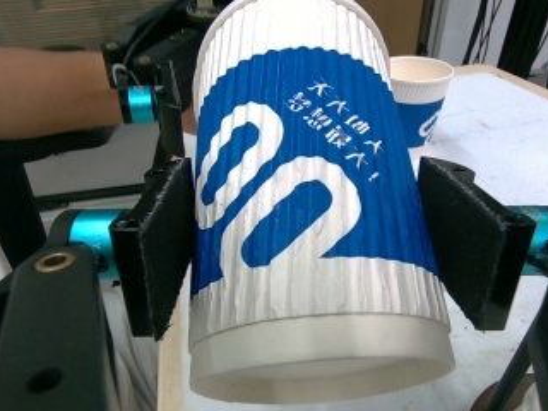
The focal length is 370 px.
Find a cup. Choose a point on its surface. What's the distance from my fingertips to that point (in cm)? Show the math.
Where the fingertips would meet: at (305, 226), depth ≈ 11.2 cm
Cup: at (422, 93), depth ≈ 35.3 cm
Forward = object depth - fingertip depth = 35.3 - 11.2 = 24.1 cm
Right of the fingertips ≈ 13.0 cm
Down from the fingertips ≈ -11.3 cm
Distance = √(forward² + right² + down²) = √(24.1² + 13.0² + (-11.3)²) = 29.6 cm
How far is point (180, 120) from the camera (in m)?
0.15
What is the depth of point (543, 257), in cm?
7.3
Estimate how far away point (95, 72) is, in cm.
36.0
